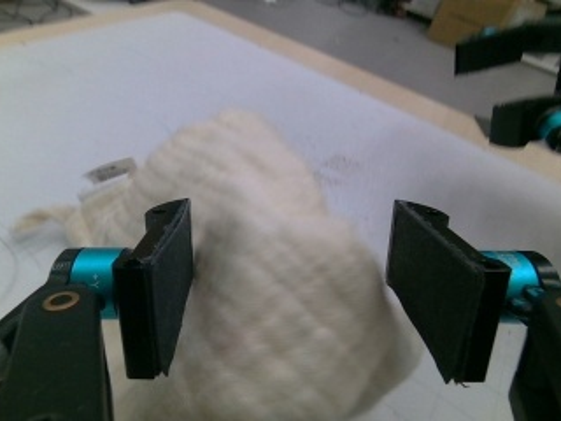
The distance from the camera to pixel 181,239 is 0.090 metres.
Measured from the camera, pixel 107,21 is 0.398 metres away.
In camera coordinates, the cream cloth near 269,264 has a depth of 0.092 metres.
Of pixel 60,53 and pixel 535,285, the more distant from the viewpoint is pixel 60,53.
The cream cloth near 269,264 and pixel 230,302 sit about 0.013 metres from each other.
